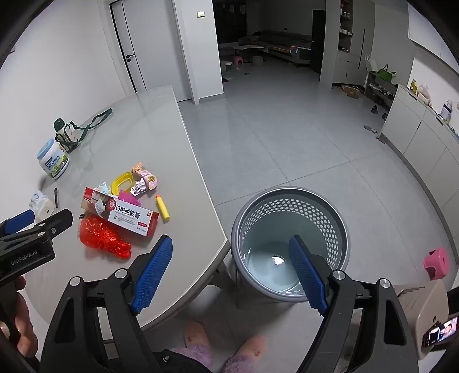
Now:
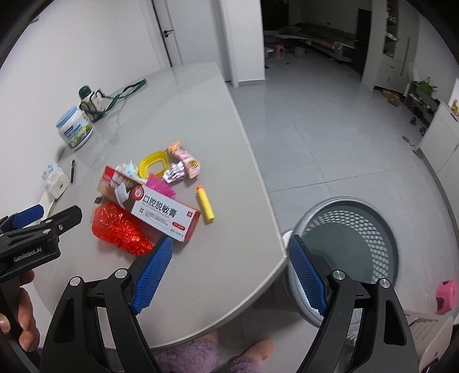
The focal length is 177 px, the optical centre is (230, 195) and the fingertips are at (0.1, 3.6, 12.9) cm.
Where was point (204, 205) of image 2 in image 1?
[162, 208]
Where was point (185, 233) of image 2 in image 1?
[147, 229]
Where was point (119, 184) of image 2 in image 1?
[97, 200]
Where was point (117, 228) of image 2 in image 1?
[98, 233]
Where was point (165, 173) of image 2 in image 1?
[132, 189]
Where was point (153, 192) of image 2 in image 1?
[123, 202]
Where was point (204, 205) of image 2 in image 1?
[161, 208]
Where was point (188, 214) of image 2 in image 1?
[148, 214]
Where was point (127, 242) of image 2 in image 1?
[107, 242]
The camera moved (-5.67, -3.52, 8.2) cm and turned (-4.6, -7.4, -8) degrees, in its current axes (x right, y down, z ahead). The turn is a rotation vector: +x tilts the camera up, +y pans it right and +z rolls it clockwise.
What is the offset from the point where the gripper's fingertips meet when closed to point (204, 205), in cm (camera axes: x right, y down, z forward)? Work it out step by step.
Match in image 1: (162, 208)
Lens distortion: small
Without the rotation = (162, 208) rotated by (4.6, 7.4, 8) degrees = (187, 186)
Disparity in y = 186 - 205 = -19 px
Pixels from centre = 186 - 195 = -9 px
Depth = (focal length × move down - pixels from centre × move ahead) / disparity = (177 × (-3.52) - (-9) × 8.2) / (-19) = (-623.04 - (-73.8)) / (-19) = -549.24 / (-19) = 28.9 cm
Right of the camera = (x - centre x) × depth / focal length = (204 - 230) × 28.9 / 177 = -4.2 cm
Down from the camera = (y - centre y) × depth / focal length = (205 - 195) × 28.9 / 177 = 1.6 cm
From the fingertips = (right, down, depth) - fingertips = (-4.2, 1.6, 28.9) - (0.1, 3.6, 12.9) = (-4.3, -2.0, 16.0) cm
Is that point where the fingertips would close? no
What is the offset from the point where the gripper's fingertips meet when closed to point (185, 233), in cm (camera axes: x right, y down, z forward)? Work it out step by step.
Match in image 1: (147, 229)
Lens distortion: small
Without the rotation = (147, 229) rotated by (4.6, 7.4, 8) degrees = (171, 204)
Disparity in y = 204 - 233 = -29 px
Pixels from centre = 204 - 195 = 9 px
Depth = (focal length × move down - pixels from centre × move ahead) / disparity = (177 × (-3.52) - 9 × 8.2) / (-29) = (-623.04 - 73.8) / (-29) = -696.84 / (-29) = 24.0 cm
Right of the camera ≈ -6.3 cm
Down from the camera ≈ 5.3 cm
From the fingertips = (right, down, depth) - fingertips = (-6.3, 5.3, 24.0) - (0.1, 3.6, 12.9) = (-6.4, 1.7, 11.1) cm
Is that point where the fingertips would close? no
